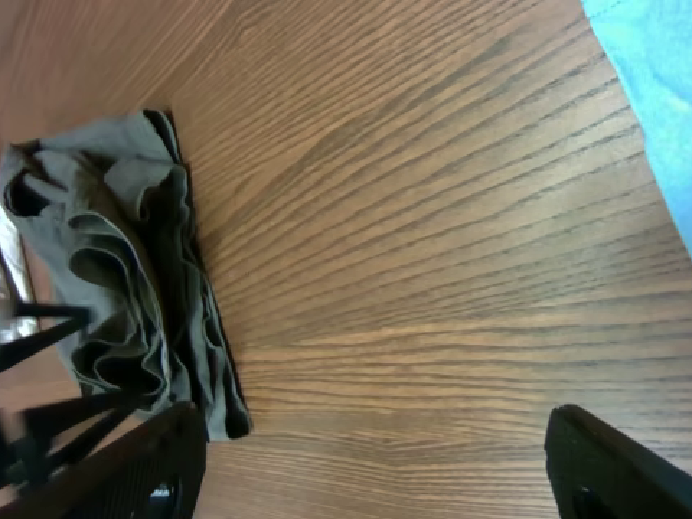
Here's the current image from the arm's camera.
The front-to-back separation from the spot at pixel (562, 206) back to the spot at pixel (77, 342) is 20.1 centimetres.
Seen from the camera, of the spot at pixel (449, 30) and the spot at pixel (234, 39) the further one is the spot at pixel (234, 39).
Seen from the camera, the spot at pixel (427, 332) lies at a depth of 26.0 centimetres.
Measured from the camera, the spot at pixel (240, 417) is 39.8 centimetres away.
